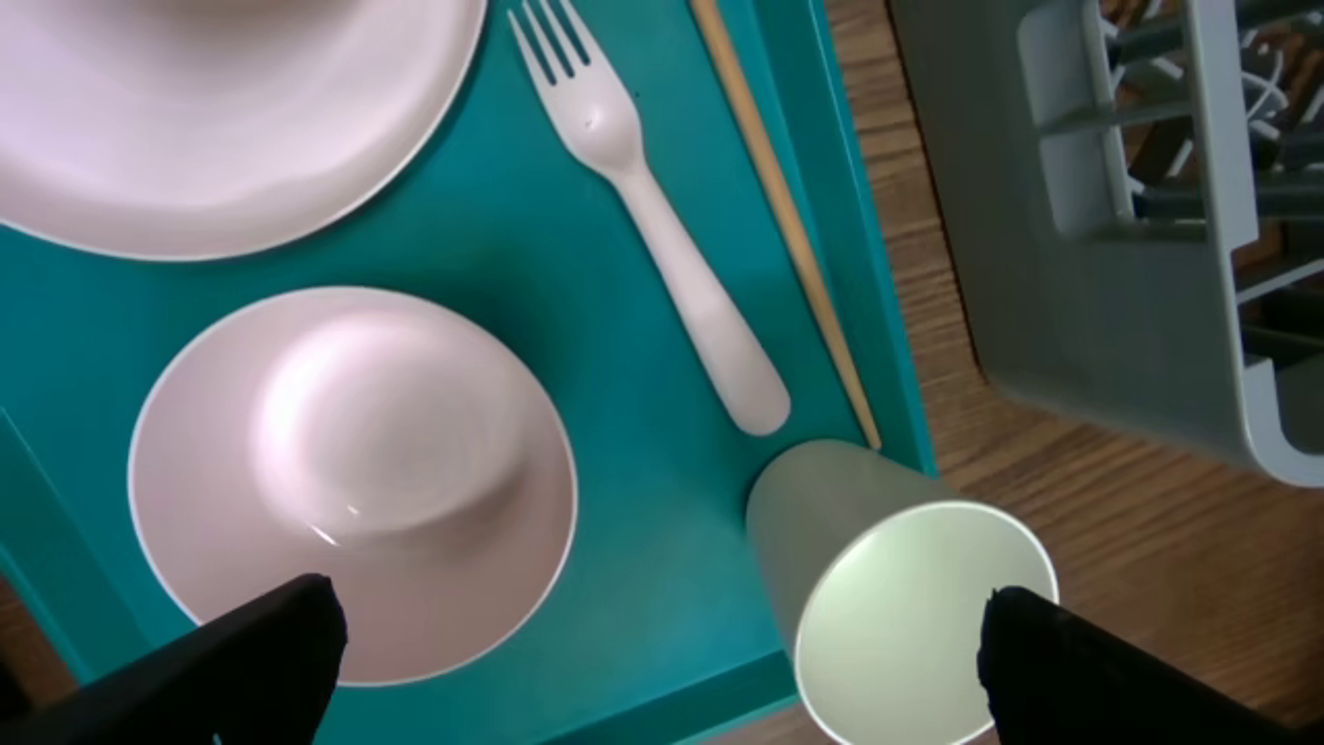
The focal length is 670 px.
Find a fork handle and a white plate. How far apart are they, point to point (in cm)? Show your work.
Fork handle: pixel (741, 373), depth ≈ 23.6 cm
White plate: pixel (352, 448), depth ≈ 22.7 cm
Difference in the image plane ≈ 13.5 cm
Depth difference = 23.6 − 22.7 = 0.9 cm
Straight-line distance = √(difference in the image plane² + depth difference²) = √(13.5² + 0.9²) = 13.5 cm
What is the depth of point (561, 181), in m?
0.220
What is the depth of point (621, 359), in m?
0.236
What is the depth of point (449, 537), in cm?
23.2
